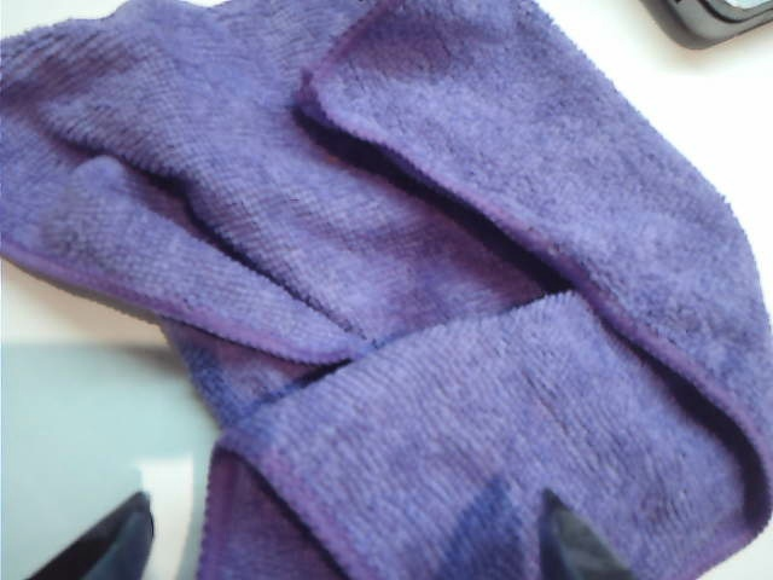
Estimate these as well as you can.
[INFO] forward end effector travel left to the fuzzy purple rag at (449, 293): 7.1 centimeters
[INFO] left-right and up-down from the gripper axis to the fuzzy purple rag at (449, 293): right: 2.4 centimeters / up: 0.4 centimeters
